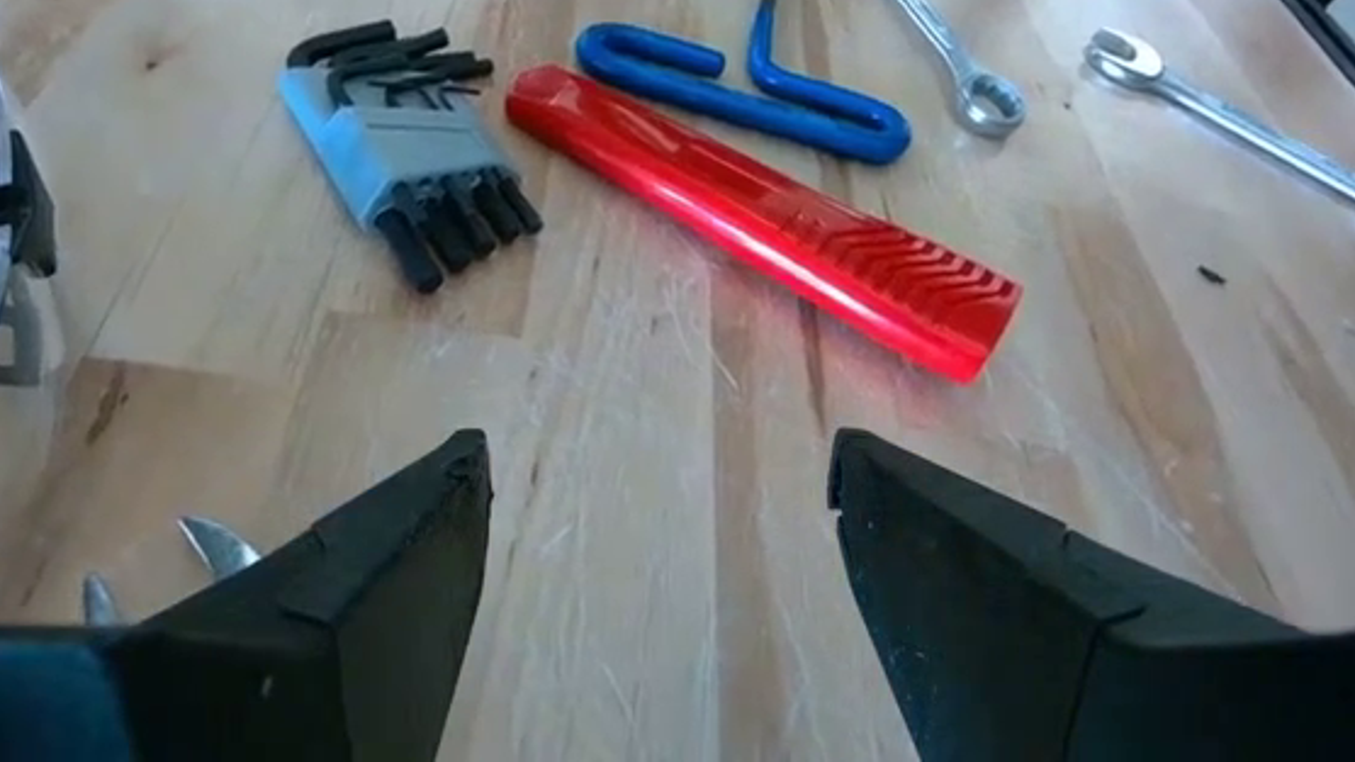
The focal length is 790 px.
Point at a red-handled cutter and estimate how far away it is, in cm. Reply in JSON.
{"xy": [879, 276], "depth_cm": 18.5}
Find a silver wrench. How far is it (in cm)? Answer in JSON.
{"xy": [988, 101], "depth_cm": 25.8}
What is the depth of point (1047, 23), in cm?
30.8
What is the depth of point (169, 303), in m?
0.17
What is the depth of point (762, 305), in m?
0.20
